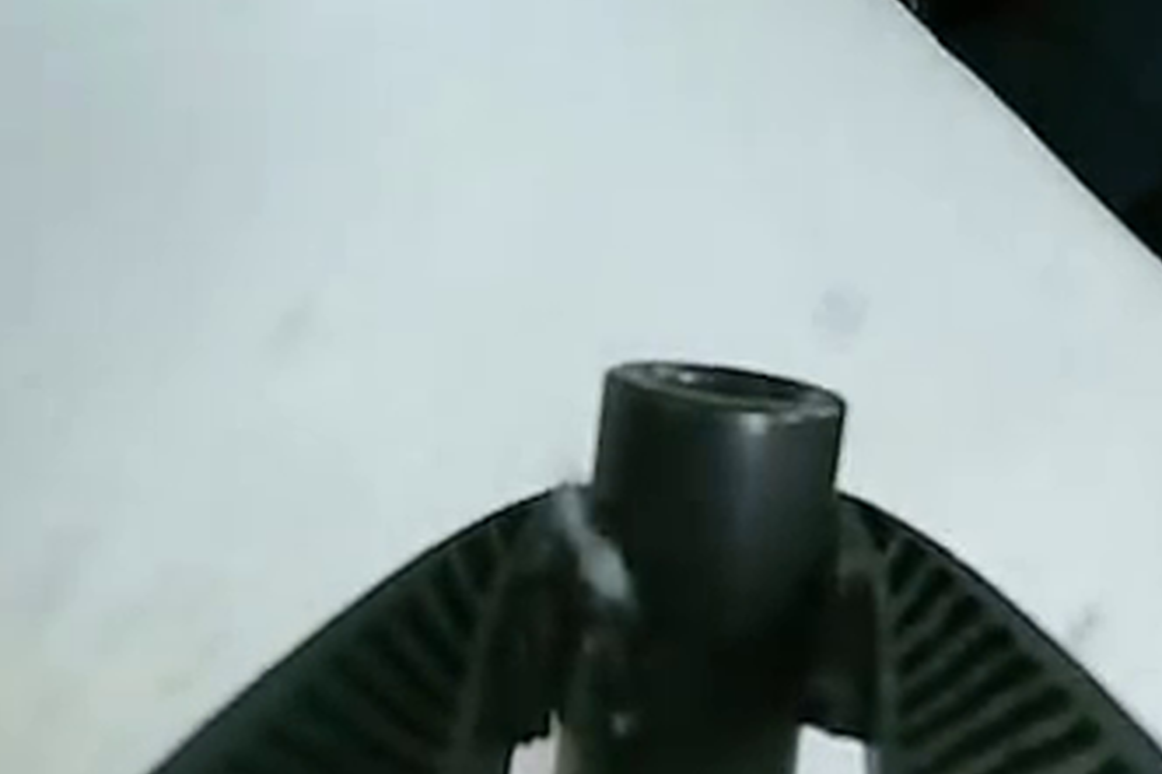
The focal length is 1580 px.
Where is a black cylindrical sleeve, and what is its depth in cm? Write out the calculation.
Position in the image: (708, 663)
Edges: (593, 622), (831, 628)
Span in the image = √((831 − 593)² + (628 − 622)²) = 238 px
True span ≈ 1.9 cm
Distance from the camera = focal length × true span ÷ span in the image = 1580 × 1.9 ÷ 238 = 12.6 cm
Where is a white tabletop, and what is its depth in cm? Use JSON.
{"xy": [15, 68], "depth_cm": 38.2}
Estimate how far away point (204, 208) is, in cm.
38.4
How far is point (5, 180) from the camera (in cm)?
37.1
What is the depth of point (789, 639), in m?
0.127
